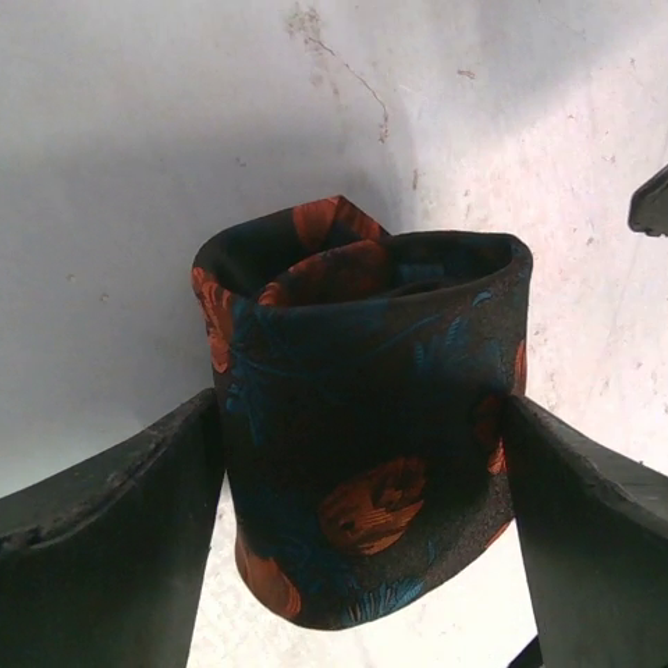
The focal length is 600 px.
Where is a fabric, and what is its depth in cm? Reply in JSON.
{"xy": [368, 320], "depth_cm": 10.5}
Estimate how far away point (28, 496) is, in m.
0.085
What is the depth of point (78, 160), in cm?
12.7
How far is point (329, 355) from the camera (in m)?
0.106
